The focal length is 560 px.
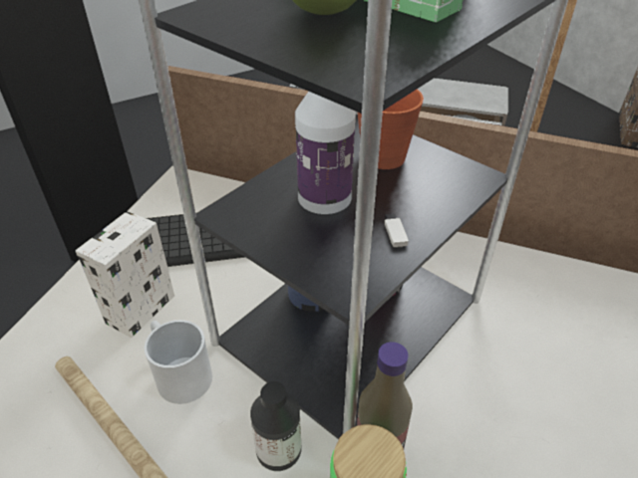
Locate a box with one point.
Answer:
[128,273]

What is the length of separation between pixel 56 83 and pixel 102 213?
0.597 metres

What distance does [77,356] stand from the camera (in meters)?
0.839

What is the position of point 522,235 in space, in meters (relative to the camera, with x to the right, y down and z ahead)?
(0.391, -0.006, 1.061)

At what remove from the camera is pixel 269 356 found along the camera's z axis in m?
0.828

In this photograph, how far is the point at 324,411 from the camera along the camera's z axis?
75.9cm

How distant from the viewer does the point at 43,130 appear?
1953mm

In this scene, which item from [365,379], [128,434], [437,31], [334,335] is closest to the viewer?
[437,31]

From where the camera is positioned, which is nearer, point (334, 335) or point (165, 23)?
point (165, 23)

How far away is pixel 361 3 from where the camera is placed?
21.60 inches

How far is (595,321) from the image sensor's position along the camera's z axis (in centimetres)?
88.7

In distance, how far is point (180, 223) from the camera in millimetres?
1038

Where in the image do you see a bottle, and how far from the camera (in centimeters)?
[324,154], 63.1 centimeters

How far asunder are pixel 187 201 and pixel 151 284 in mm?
250

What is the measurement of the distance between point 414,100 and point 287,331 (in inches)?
15.43

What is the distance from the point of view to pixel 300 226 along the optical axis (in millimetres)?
672

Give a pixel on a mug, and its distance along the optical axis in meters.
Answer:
(177,350), 0.816 meters

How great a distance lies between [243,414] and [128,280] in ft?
0.834

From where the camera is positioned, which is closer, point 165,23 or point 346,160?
point 165,23

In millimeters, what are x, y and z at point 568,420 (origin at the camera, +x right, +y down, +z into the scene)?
(343, 250, 758)
